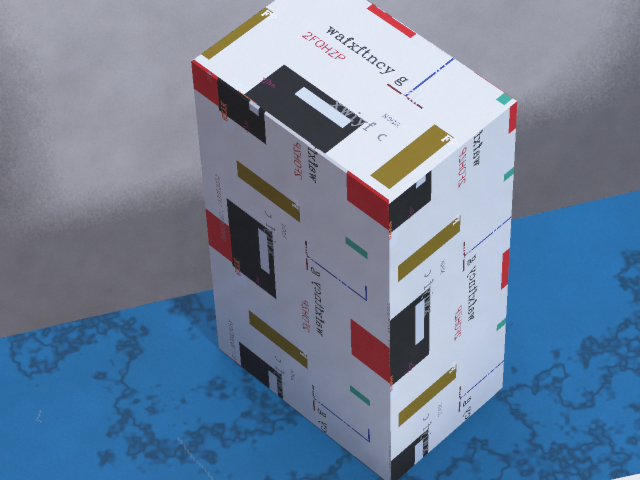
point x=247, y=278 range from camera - 0.901 meters
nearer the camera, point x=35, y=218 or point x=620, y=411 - point x=620, y=411
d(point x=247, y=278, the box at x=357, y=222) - 0.099 meters
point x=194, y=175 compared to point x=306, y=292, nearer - point x=306, y=292
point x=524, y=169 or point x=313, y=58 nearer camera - point x=313, y=58
